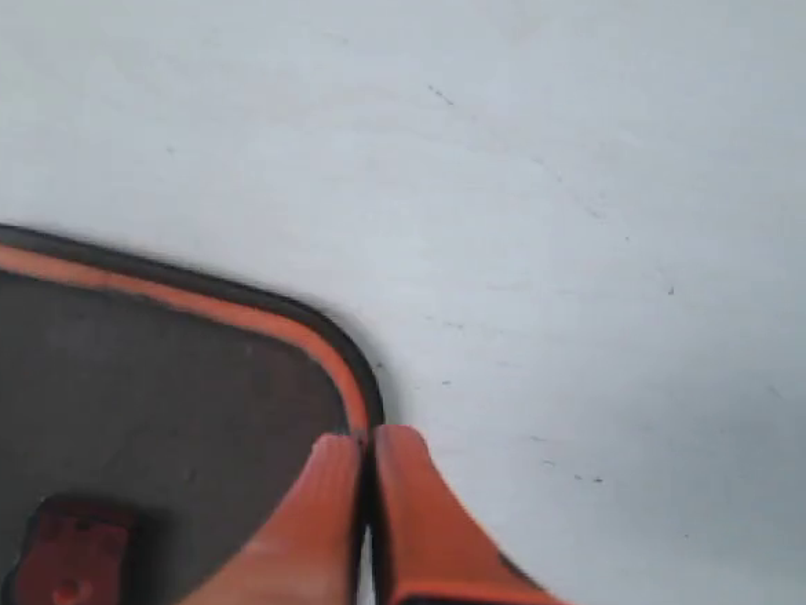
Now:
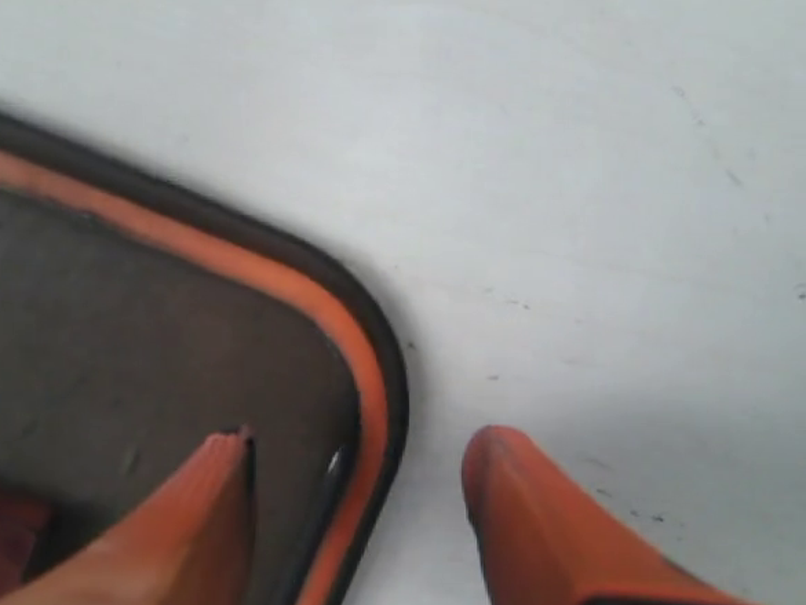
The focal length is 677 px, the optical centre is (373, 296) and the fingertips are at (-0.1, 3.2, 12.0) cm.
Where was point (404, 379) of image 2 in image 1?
[377, 391]
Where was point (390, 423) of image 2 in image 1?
[369, 425]
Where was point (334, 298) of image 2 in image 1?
[316, 336]
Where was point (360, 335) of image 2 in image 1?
[339, 361]
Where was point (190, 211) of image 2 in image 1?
[209, 287]
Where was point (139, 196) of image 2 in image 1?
[174, 281]
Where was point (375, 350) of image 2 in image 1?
[351, 371]
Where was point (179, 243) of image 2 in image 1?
[203, 308]
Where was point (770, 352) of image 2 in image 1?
[656, 338]
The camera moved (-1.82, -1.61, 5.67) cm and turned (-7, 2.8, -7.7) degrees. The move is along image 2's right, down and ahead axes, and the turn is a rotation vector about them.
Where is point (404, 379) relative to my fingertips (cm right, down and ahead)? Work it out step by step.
Match in image 1: (377, 391)
Lens distortion: small
Corrected for the turn = (377, 391) rotated by (7, -2.8, 7.7) degrees = (337, 305)
Parallax in y = 305 - 379 = -74 px
Pixels from centre = 305 - 296 = 9 px
Depth = (focal length * move down - pixels from centre * move ahead) / parallax = (677 * (-1.61) - 9 * 5.67) / (-74) = (-1089.97 - 51.03) / (-74) = -1141 / (-74) = 15.4 cm
Right of the camera = (x - centre x) * depth / focal length = (404 - 373) * 15.4 / 677 = 0.7 cm
Down from the camera = (y - centre y) * depth / focal length = (379 - 296) * 15.4 / 677 = 1.9 cm
From the fingertips = (right, down, depth) - fingertips = (0.7, 1.9, 15.4) - (-0.1, 3.2, 12.0) = (0.8, -1.3, 3.4) cm
Is that point where the fingertips would close? no
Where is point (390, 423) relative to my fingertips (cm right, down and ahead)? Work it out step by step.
Match in image 1: (369, 425)
Lens distortion: small
Corrected for the turn = (369, 425) rotated by (7, -2.8, 7.7) degrees = (325, 337)
Parallax in y = 337 - 423 = -86 px
Pixels from centre = 337 - 296 = 41 px
Depth = (focal length * move down - pixels from centre * move ahead) / parallax = (677 * (-1.61) - 41 * 5.67) / (-86) = (-1089.97 - 232.47) / (-86) = -1322.44 / (-86) = 15.4 cm
Right of the camera = (x - centre x) * depth / focal length = (390 - 373) * 15.4 / 677 = 0.4 cm
Down from the camera = (y - centre y) * depth / focal length = (423 - 296) * 15.4 / 677 = 2.9 cm
From the fingertips = (right, down, depth) - fingertips = (0.4, 2.9, 15.4) - (-0.1, 3.2, 12.0) = (0.5, -0.3, 3.4) cm
Is that point where the fingertips would close? no
